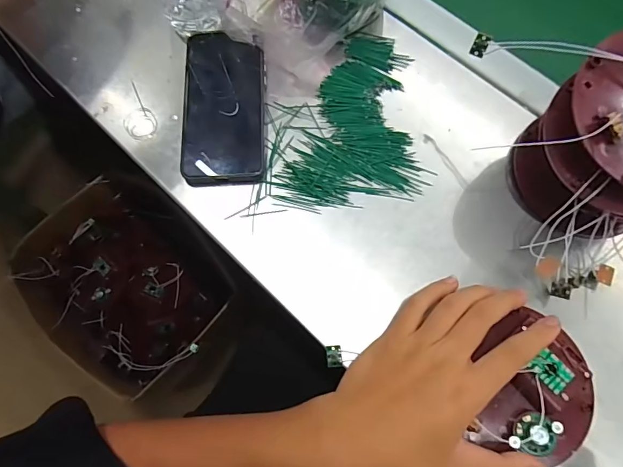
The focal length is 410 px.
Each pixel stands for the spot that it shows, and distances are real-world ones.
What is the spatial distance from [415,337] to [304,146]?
200 millimetres

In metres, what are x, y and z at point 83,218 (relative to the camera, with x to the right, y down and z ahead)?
(-0.440, -0.030, 0.767)

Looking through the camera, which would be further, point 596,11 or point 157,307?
point 157,307

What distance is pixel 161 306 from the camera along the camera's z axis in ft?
2.413

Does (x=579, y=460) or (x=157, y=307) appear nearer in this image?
(x=579, y=460)

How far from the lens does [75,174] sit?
110.9 centimetres

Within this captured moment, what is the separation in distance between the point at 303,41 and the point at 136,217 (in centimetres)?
52.5

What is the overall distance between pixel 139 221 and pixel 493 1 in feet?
2.244

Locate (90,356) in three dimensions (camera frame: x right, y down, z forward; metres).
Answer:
(-0.398, 0.220, 0.716)

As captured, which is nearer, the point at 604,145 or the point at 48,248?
the point at 604,145

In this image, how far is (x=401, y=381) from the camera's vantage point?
0.296 metres

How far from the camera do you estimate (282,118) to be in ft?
1.311

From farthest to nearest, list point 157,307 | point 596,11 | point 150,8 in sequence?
point 157,307
point 596,11
point 150,8

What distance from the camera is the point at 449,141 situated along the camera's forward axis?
0.397m

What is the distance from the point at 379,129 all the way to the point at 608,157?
17.9 centimetres

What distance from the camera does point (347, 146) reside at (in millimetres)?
388

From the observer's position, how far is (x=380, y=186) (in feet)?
1.251

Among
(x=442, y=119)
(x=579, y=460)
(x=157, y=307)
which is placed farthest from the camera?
(x=157, y=307)

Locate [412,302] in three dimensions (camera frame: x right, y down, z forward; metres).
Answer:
(0.082, 0.056, 0.337)

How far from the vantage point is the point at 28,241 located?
715 mm

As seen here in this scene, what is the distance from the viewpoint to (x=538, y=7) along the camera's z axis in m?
0.528

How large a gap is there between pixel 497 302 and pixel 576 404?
97 mm

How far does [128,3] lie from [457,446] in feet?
1.746
